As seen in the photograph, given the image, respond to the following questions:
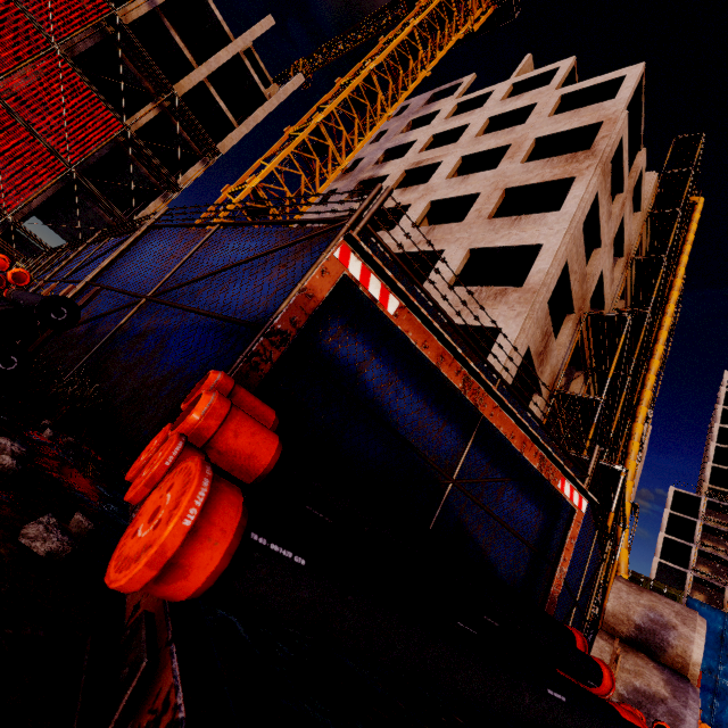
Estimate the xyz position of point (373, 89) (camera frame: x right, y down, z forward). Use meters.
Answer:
(0.52, -14.83, 19.66)

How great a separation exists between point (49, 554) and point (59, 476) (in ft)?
2.36

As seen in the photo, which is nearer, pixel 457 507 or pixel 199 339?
pixel 199 339

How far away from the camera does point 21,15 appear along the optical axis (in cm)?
1736

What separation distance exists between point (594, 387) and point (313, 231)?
2014cm

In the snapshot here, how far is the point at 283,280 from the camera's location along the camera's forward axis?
9.29 feet

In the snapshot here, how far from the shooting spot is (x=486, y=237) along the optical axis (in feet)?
48.6

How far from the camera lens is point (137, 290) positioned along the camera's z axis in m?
4.02

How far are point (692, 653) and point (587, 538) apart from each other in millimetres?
2636

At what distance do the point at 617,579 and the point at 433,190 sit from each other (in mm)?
18442

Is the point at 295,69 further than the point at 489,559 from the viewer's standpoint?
Yes

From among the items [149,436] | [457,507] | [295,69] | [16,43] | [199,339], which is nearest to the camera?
[149,436]

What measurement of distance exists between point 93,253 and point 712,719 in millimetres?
74514

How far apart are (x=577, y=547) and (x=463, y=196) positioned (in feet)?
55.4

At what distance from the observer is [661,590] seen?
15.8 m

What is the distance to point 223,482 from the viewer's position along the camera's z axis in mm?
814

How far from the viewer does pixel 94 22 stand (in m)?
19.2

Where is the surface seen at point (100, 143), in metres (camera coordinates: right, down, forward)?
(-15.73, -13.15, 21.75)

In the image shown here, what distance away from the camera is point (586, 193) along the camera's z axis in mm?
13734

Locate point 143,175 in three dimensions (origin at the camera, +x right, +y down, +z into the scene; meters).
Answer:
(-14.53, -12.43, 24.03)

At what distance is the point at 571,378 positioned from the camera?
17.9 metres

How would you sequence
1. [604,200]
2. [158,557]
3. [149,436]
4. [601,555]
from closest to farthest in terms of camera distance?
[158,557] < [149,436] < [601,555] < [604,200]

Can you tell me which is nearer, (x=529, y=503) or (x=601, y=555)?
(x=529, y=503)
